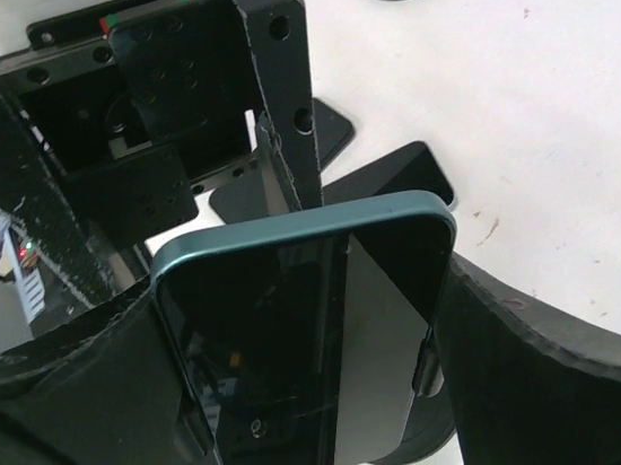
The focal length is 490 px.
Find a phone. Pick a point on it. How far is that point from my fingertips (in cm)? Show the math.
Where the fingertips would meet: pixel (312, 257), depth ≈ 14.9 cm
Phone: pixel (297, 318), depth ≈ 11.8 cm
Ahead = object depth - fingertip depth = 11.8 - 14.9 = -3.1 cm
Right of the fingertips ≈ -0.3 cm
Down from the fingertips ≈ 1.1 cm
Total distance = √(ahead² + right² + down²) = √((-3.1)² + (-0.3)² + 1.1²) = 3.3 cm
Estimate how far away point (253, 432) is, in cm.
13.9
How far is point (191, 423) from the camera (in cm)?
13.1
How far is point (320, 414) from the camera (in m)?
0.14
